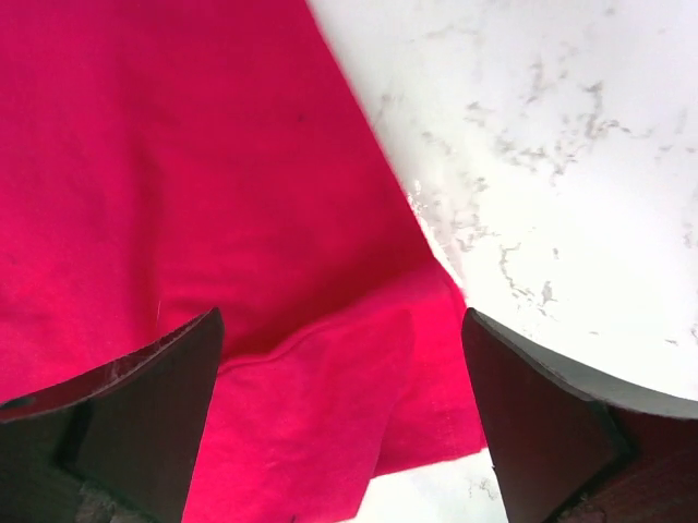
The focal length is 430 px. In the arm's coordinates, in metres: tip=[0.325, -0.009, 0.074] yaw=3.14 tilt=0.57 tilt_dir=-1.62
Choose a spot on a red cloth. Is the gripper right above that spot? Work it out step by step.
Red cloth: pixel (192, 163)
Spot straight below the gripper: (338, 270)
Error right in the image ≈ -0.063 m
Error up in the image ≈ 0.051 m
Image right, in the arm's axes = (cos(yaw), sin(yaw)) = (cos(3.14), sin(3.14)) = (-1.000, 0.002)
Image up, in the arm's axes = (-sin(yaw), cos(yaw)) = (-0.002, -1.000)
Move = error right * image right + error up * image up = -0.063 * (-1.000, 0.002) + 0.051 * (-0.002, -1.000) = (0.063, -0.051) m
Goal = tip + move = (0.325, -0.009) + (0.063, -0.051) = (0.388, -0.060) m
Length of the move = sqrt(0.063^2 + (-0.051)^2) = 0.081 m
Lined up (within 0.02 m)? 0.081 >= 0.02, so no
